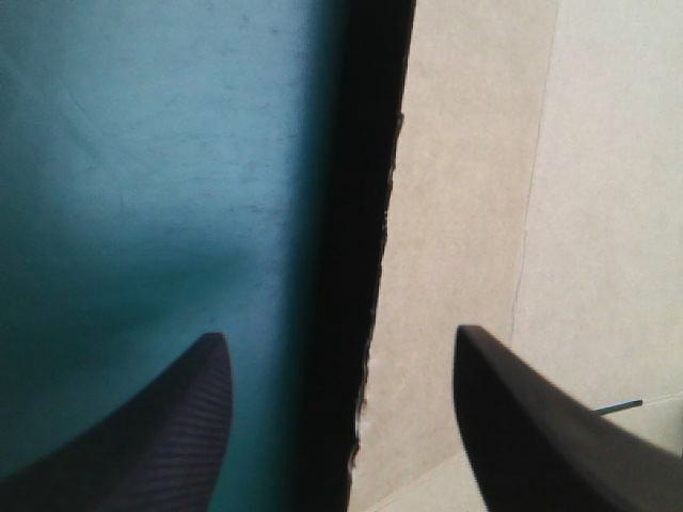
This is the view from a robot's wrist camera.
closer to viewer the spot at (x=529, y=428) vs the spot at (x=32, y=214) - The spot at (x=529, y=428)
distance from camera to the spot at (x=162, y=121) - 5.2 in
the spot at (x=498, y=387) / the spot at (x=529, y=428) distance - 0.5 in
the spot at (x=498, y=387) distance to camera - 3.5 in
